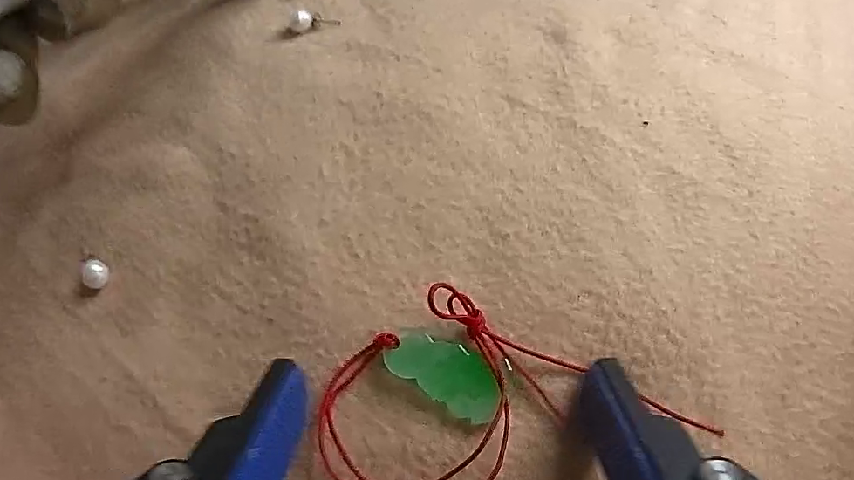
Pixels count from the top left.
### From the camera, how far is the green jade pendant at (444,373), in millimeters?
121 mm

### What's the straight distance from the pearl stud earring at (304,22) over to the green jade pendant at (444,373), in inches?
5.0 in

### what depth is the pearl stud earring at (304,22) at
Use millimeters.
173 mm

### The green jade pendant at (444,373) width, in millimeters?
15 mm

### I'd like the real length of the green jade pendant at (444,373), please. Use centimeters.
2.7 cm

